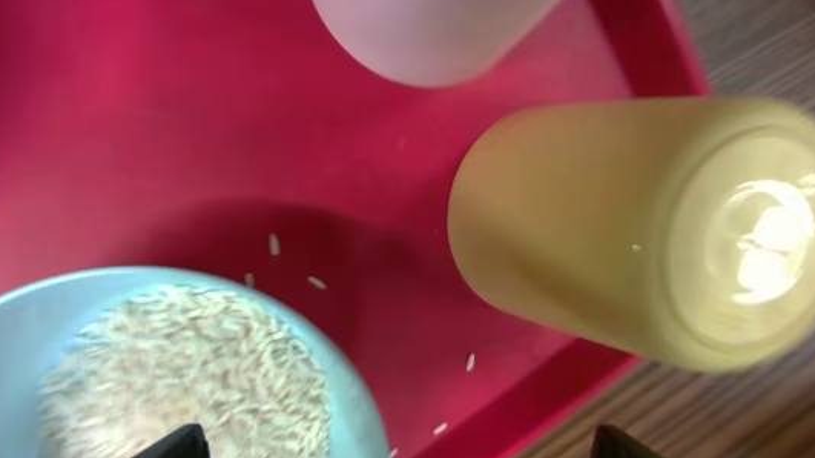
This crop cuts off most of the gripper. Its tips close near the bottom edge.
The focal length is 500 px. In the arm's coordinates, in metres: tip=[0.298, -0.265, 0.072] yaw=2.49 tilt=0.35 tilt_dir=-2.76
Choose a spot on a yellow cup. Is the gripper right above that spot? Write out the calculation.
Yellow cup: pixel (654, 228)
Where the gripper would land: (360, 338)
Offset right in the image ≈ 0.045 m
Offset up in the image ≈ 0.043 m
Image right, in the arm's axes = (cos(yaw), sin(yaw)) = (cos(2.49), sin(2.49)) = (-0.795, 0.606)
Image up, in the arm's axes = (-sin(yaw), cos(yaw)) = (-0.606, -0.795)
Move = offset right * image right + offset up * image up = 0.045 * (-0.795, 0.606) + 0.043 * (-0.606, -0.795) = (-0.062, -0.007) m
Goal = tip + move = (0.298, -0.265) + (-0.062, -0.007) = (0.236, -0.272) m
Distance to move = sqrt((-0.062)^2 + (-0.007)^2) = 0.062 m
Lined up (within 0.02 m)? 0.062 >= 0.02, so no
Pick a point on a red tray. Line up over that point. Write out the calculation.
Red tray: pixel (149, 128)
Where the gripper would land: (360, 338)
Offset right in the image ≈ -0.062 m
Offset up in the image ≈ 0.067 m
Image right, in the arm's axes = (cos(yaw), sin(yaw)) = (cos(2.49), sin(2.49)) = (-0.795, 0.606)
Image up, in the arm's axes = (-sin(yaw), cos(yaw)) = (-0.606, -0.795)
Move = offset right * image right + offset up * image up = -0.062 * (-0.795, 0.606) + 0.067 * (-0.606, -0.795) = (0.009, -0.091) m
Goal = tip + move = (0.298, -0.265) + (0.009, -0.091) = (0.307, -0.356) m
Distance to move = sqrt(0.009^2 + (-0.091)^2) = 0.091 m
Already lined up (within 0.02 m)? 0.091 >= 0.02, so no
